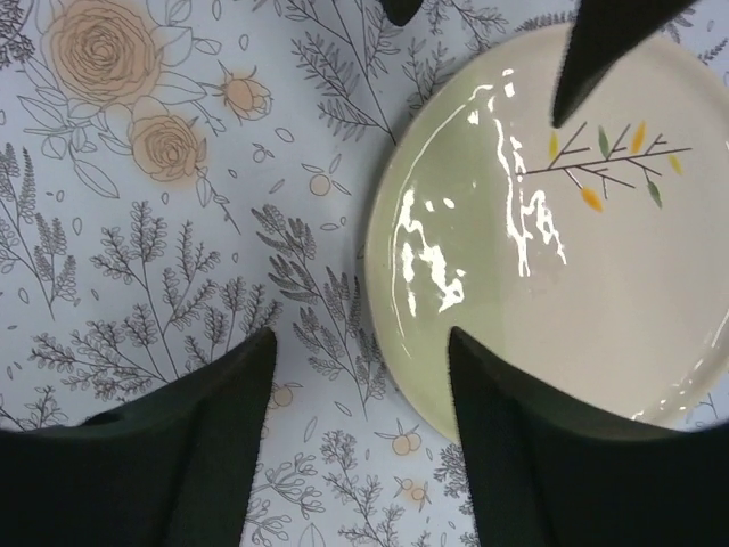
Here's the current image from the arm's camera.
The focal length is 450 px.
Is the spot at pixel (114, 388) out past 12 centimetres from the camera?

Yes.

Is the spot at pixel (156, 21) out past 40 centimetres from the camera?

No.

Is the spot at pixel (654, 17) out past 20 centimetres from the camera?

No.

